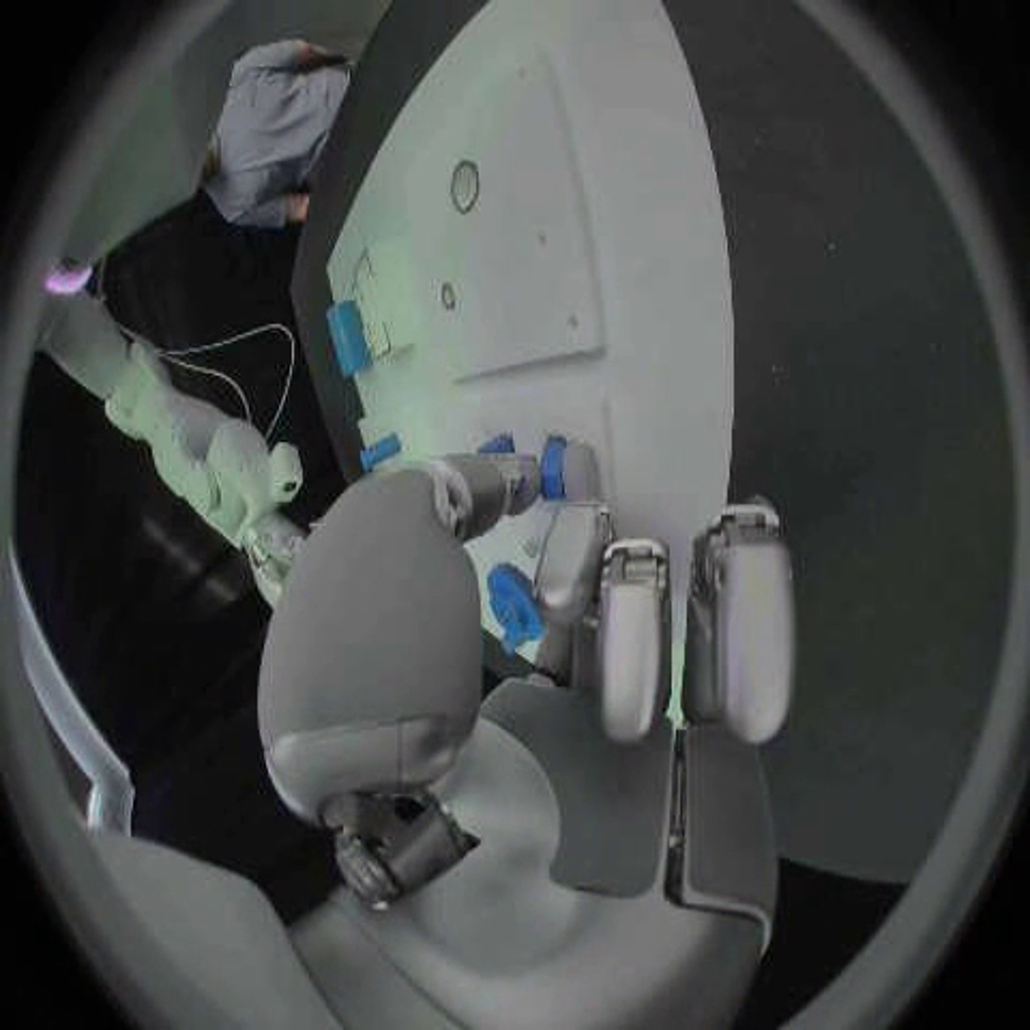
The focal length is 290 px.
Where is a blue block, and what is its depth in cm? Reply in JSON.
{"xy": [344, 320], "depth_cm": 22.3}
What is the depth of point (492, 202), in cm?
10.3
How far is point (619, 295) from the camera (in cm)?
9.6
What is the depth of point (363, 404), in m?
0.315
